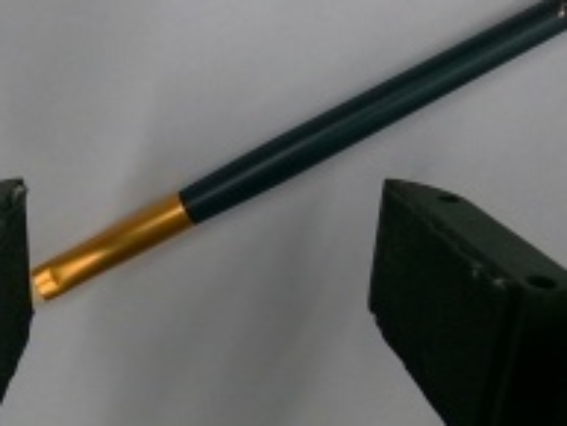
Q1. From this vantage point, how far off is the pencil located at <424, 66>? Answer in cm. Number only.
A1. 12.1

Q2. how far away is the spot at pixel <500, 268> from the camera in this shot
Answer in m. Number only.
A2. 0.084

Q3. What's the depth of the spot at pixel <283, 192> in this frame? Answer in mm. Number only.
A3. 127

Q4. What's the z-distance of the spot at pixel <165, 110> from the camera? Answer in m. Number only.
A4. 0.122

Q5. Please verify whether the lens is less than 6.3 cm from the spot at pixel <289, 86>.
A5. No.

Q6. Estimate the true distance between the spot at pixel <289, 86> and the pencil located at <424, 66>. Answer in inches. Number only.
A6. 0.9

